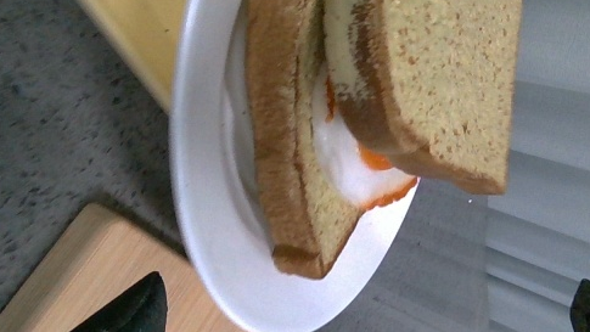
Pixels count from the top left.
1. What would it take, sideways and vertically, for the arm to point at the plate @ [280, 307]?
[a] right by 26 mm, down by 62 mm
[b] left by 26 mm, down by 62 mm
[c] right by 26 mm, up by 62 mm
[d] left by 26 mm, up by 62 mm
[b]
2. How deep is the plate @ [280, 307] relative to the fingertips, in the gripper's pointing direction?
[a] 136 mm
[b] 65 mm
[b]
